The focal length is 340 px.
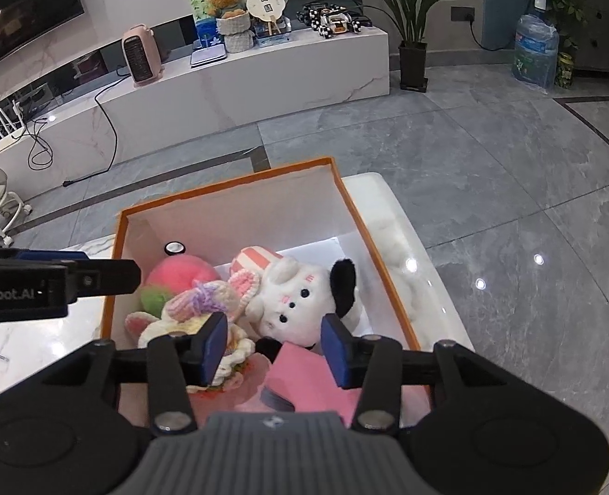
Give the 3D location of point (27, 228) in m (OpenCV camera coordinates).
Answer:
(-1.211, -0.077, 1.171)

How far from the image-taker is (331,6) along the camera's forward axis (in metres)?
1.29

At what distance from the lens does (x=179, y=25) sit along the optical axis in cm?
124.4

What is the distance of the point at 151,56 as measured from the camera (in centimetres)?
110.6

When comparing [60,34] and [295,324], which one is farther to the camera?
[60,34]

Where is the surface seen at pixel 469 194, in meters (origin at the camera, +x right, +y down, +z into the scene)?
(0.519, -0.161, 0.994)

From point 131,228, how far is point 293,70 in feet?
3.90

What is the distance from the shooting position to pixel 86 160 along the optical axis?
128.5 cm

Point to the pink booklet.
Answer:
[312,374]

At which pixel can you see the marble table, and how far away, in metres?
[32, 344], 0.344 metres

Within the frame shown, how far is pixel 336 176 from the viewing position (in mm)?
316

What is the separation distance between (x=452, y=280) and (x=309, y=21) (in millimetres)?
1245

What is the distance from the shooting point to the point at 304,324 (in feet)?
0.90

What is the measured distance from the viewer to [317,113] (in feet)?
4.56

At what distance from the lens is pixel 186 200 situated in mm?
312

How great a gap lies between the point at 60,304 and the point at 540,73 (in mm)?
2102

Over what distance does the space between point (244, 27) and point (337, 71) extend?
16.84 inches

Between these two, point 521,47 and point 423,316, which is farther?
point 521,47

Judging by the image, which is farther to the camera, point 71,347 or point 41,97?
point 41,97
